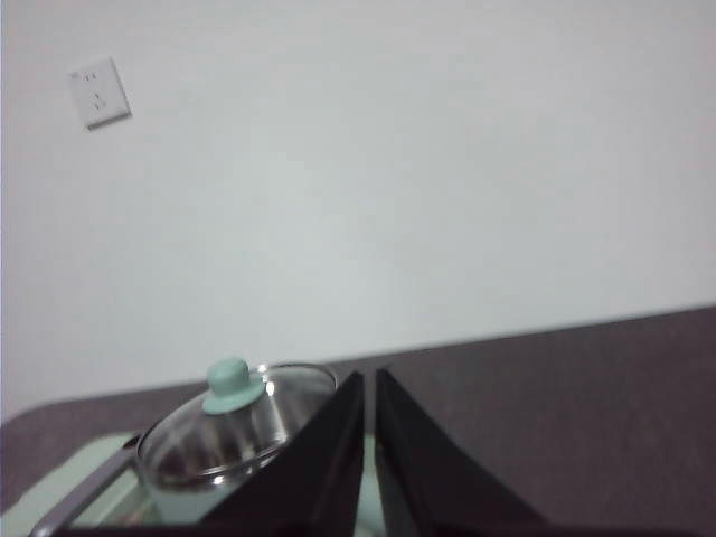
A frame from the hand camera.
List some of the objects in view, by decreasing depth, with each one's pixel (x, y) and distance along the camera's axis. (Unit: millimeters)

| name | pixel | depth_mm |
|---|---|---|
| white wall outlet | [100, 99] | 813 |
| light green cutting board | [43, 496] | 471 |

